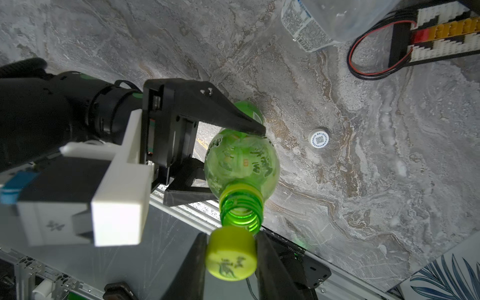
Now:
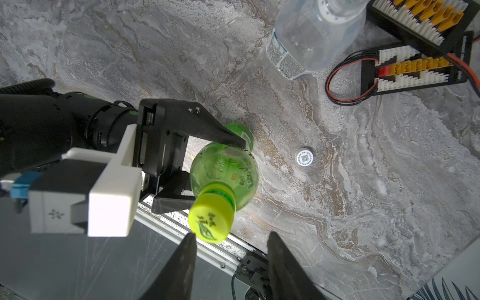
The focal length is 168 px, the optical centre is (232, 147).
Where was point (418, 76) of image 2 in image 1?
[463, 41]
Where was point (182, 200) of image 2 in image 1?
[195, 192]
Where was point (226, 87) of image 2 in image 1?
[233, 63]
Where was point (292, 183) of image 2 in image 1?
[305, 165]
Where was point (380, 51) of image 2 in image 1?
[419, 10]
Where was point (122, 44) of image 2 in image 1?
[115, 16]
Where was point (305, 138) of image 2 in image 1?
[320, 118]
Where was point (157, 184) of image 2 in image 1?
[167, 174]
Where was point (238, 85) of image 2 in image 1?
[247, 60]
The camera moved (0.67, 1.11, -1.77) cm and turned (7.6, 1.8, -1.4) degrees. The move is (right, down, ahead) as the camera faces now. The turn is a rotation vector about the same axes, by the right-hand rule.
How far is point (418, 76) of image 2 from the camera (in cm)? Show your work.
Match in image 1: (463, 41)
Lens distortion: small, but non-square pixels can throw off triangulation
Depth ≈ 26.4 cm
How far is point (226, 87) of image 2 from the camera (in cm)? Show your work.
Match in image 1: (233, 63)
Lens distortion: small, but non-square pixels can throw off triangulation
Depth ≈ 30.5 cm
